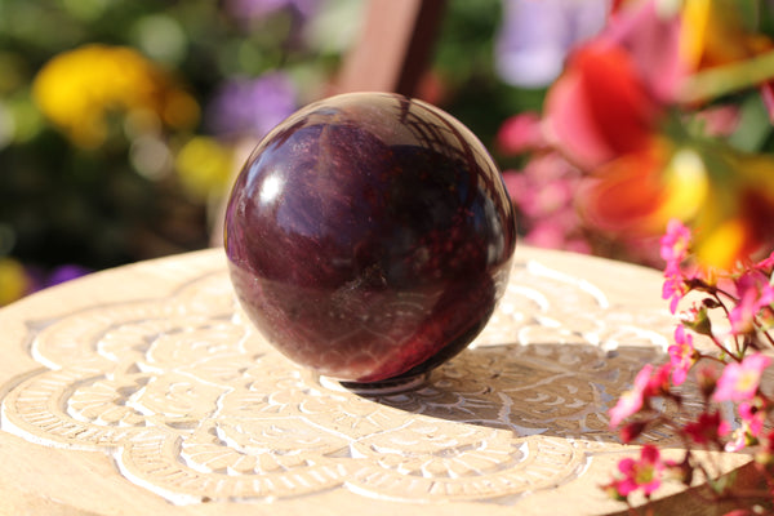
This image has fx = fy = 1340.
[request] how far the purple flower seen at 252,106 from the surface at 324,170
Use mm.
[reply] 338 mm
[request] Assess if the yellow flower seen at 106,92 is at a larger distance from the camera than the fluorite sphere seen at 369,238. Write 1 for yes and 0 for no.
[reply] 1
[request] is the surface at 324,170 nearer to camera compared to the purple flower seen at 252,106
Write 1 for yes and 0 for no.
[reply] 1
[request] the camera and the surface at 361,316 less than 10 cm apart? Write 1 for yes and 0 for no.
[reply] 0
